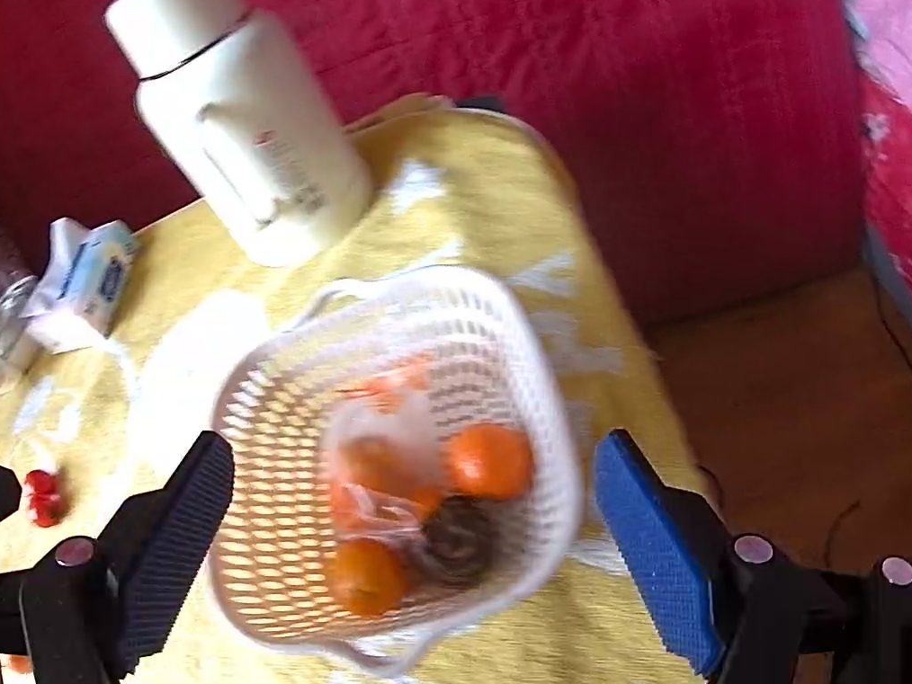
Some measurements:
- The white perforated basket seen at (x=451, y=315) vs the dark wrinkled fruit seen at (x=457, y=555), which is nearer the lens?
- In the comparison between the white perforated basket seen at (x=451, y=315) and the dark wrinkled fruit seen at (x=457, y=555), the closer to the camera is the dark wrinkled fruit.
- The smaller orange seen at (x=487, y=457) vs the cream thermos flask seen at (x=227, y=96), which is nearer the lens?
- In the comparison between the smaller orange seen at (x=487, y=457) and the cream thermos flask seen at (x=227, y=96), the closer to the camera is the smaller orange.
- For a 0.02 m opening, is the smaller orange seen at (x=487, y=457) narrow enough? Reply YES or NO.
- NO.
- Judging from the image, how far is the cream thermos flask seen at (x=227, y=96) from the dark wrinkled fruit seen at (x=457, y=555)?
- Going straight from the cream thermos flask seen at (x=227, y=96) to the dark wrinkled fruit seen at (x=457, y=555) covers 0.302 m.
